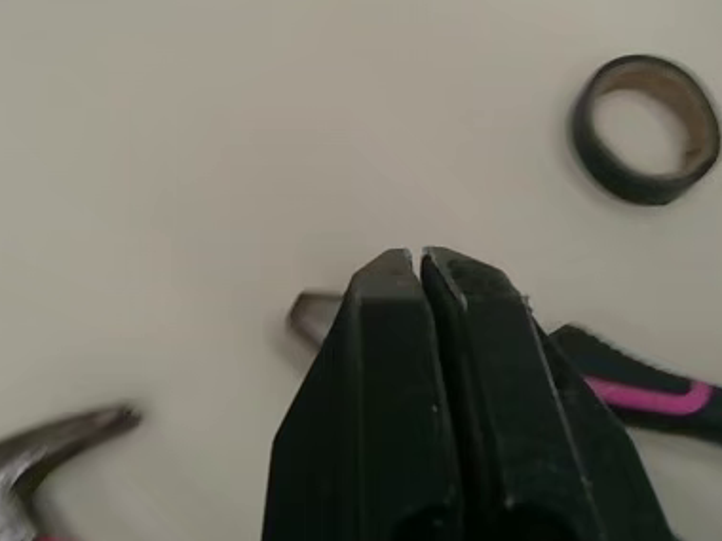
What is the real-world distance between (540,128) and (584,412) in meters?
0.157

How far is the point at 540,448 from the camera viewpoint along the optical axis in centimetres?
6.1

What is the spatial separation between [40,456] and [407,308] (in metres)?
0.115

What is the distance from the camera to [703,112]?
209 millimetres

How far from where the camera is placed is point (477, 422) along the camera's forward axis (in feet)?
0.209

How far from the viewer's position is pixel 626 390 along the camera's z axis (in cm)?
17.1

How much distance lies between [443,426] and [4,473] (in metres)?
0.126

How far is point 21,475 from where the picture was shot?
15.7 cm

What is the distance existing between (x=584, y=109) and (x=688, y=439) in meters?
0.089

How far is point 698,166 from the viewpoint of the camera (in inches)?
7.84

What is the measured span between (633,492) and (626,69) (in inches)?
6.86

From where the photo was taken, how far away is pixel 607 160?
0.653ft

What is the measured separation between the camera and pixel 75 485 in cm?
17.1

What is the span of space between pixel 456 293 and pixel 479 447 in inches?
0.78

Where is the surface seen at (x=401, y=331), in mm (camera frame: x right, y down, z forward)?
(4, 6, 72)

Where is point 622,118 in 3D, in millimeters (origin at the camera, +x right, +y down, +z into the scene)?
(77, -44, 217)

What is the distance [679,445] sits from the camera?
0.186m

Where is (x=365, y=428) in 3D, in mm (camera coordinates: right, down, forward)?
(0, 13, 63)
